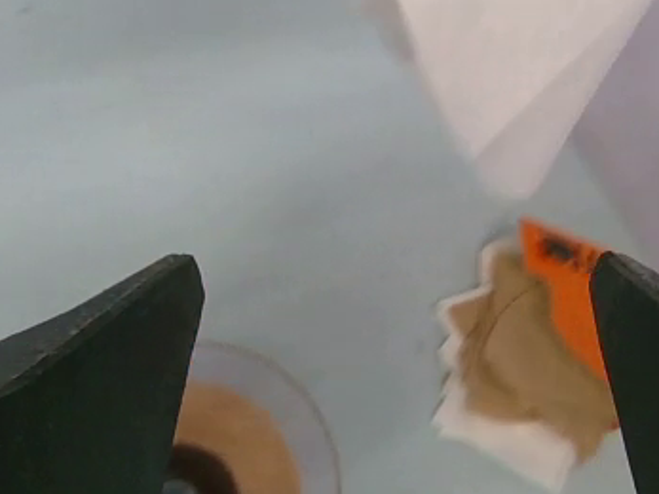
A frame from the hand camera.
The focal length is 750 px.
Find the distance between the spot at pixel (346,211) and the spot at pixel (490,335). I need it in cm. Roughly is fine.
16

Find the distance between the spot at pixel (363,227) and the spot at pixel (532,259). I need it in cm. Roughly is fine.
14

Find the distance between the spot at pixel (46,75) and the spot at pixel (202,190). I need it in cm. Roughly is fine.
15

How far does the spot at pixel (363,227) lie from the point of view of this shot? I need it in cm. Roughly is fine.
63

Checking: how far is the spot at pixel (466,57) from my camera right now? I need it in cm. Roughly is fine.
23

